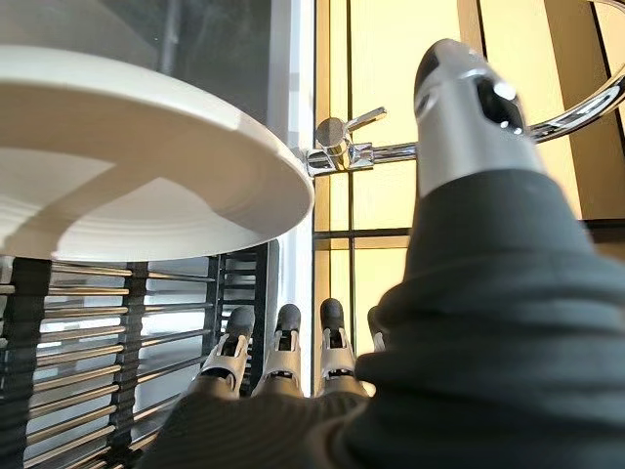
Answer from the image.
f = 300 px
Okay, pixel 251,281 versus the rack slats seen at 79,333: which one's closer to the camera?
The rack slats seen at 79,333
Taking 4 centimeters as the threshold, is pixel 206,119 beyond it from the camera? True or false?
True
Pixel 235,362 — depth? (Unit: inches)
About 4.2 inches
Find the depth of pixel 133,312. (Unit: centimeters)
About 28.0 centimeters
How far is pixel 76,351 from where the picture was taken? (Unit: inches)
About 9.1 inches
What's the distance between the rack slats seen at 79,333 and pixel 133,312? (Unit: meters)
About 0.049 meters
